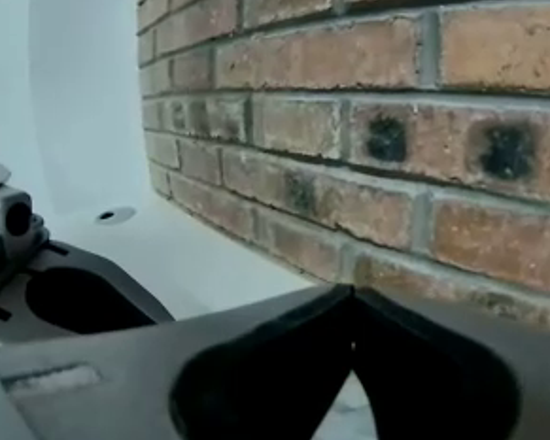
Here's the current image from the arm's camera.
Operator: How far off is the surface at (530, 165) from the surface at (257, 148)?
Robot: 23.6 centimeters
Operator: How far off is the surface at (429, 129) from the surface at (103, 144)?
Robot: 57.1 centimeters
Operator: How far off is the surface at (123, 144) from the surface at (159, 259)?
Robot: 30.0 centimeters
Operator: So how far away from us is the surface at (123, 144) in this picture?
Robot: 54.1 centimeters
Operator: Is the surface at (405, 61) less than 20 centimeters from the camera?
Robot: Yes
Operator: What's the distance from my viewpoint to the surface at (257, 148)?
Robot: 28.5 centimeters
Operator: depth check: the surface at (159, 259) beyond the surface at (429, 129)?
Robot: Yes
